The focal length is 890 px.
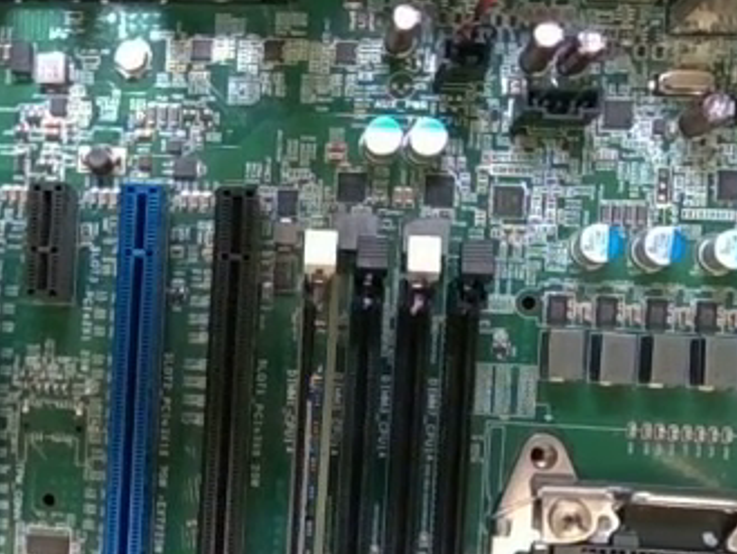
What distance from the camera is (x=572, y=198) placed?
0.657 ft

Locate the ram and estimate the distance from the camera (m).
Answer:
(308,483), 0.189 m

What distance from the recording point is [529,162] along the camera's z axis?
0.201 meters

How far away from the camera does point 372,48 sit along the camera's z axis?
0.661 feet

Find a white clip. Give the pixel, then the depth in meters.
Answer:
(321, 247), 0.178 meters

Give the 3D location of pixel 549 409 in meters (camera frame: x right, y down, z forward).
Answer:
(0.038, 0.029, 0.195)

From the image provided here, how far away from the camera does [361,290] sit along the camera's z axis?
0.185 m

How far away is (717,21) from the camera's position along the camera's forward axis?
0.201 meters

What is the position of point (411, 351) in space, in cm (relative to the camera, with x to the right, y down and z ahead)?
(0.9, 1.6, 19.1)

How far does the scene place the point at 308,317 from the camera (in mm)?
191

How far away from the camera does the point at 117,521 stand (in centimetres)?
17.8

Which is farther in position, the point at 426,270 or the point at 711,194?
the point at 711,194

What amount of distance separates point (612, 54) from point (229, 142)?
0.084m

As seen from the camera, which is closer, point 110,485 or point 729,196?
point 110,485

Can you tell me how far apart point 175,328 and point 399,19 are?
0.080 metres

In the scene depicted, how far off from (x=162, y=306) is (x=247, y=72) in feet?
0.180

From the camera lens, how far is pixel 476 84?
0.662ft

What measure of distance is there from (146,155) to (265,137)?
27mm
